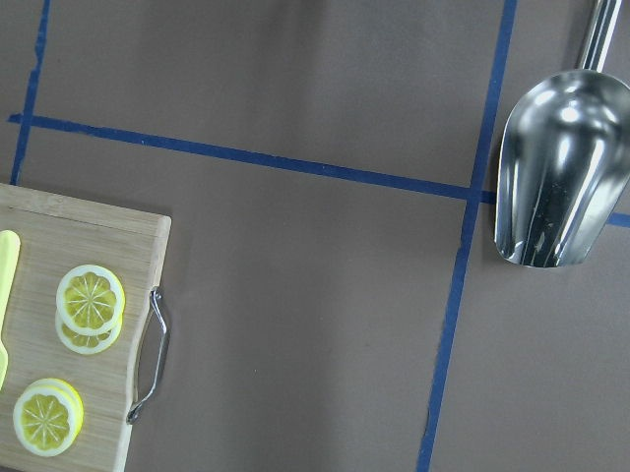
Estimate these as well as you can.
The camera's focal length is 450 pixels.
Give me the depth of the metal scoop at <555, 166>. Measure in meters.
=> Roughly 0.338 meters from the viewpoint.
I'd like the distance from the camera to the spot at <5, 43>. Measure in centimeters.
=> Somewhere near 41.6 centimeters.
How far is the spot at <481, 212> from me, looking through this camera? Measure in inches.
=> 14.7 inches or so.
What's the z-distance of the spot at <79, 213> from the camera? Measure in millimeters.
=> 389 millimeters, roughly.
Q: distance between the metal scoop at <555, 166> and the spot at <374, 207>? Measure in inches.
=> My estimate is 5.5 inches.
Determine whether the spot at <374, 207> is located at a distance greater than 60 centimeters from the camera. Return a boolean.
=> False
